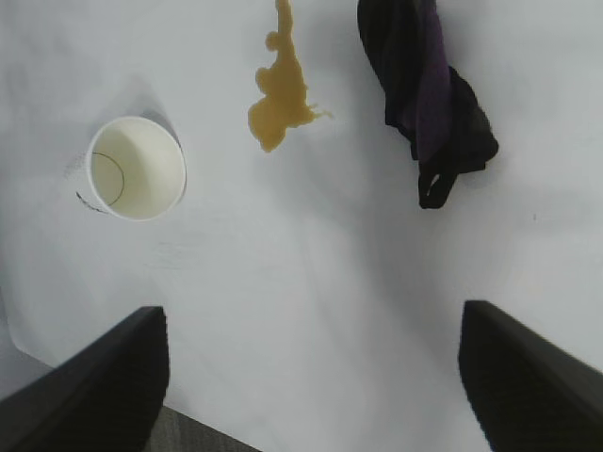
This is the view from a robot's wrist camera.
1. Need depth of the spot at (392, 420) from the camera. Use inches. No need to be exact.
13
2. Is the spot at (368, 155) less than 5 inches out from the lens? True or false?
False
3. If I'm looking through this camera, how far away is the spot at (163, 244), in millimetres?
452
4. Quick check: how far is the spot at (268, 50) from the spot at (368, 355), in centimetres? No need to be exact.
23
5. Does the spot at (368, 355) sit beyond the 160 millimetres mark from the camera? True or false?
True
